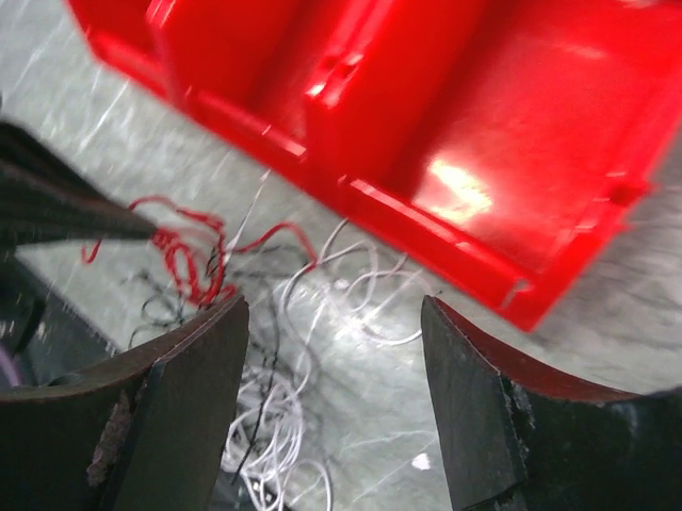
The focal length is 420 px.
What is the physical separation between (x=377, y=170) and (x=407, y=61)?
2.30 inches

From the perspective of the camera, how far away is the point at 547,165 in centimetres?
21.0

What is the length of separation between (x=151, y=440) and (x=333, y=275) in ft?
0.589

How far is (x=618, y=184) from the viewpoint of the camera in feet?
0.422

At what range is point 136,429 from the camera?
0.237 feet

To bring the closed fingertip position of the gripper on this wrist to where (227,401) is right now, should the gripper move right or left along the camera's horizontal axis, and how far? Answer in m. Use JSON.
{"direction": "left", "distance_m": 0.031}

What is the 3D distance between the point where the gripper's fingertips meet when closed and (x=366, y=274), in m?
0.097

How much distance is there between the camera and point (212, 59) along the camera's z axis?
25.4 cm

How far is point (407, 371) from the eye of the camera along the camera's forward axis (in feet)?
0.753

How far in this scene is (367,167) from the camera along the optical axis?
8.64 inches

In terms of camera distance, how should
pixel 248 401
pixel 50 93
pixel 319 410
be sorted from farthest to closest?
pixel 50 93
pixel 248 401
pixel 319 410

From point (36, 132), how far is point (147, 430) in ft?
1.437

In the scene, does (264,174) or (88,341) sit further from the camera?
(88,341)

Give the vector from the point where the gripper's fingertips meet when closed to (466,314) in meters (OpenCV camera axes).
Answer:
(0.067, 0.014, 0.071)

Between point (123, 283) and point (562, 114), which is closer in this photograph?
point (562, 114)

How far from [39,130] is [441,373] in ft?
1.475

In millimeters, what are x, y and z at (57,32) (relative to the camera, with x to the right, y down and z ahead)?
(-281, -213, 399)

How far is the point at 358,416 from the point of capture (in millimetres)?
238

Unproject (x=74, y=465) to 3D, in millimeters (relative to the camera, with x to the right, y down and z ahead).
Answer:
(-39, 30, 59)

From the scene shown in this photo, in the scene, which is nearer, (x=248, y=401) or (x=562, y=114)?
(x=562, y=114)

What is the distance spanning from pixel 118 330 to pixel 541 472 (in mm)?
337

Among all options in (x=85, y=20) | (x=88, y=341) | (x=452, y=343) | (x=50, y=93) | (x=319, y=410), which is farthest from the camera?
(x=50, y=93)

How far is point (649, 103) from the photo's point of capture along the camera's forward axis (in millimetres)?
194

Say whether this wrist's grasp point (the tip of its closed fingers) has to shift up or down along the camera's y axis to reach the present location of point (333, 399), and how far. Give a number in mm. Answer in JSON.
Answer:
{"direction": "down", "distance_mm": 67}

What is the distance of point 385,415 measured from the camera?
0.761 ft

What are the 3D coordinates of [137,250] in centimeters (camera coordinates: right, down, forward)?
(-16.4, -0.2, 32.4)

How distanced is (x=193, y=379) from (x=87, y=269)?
1.010 ft
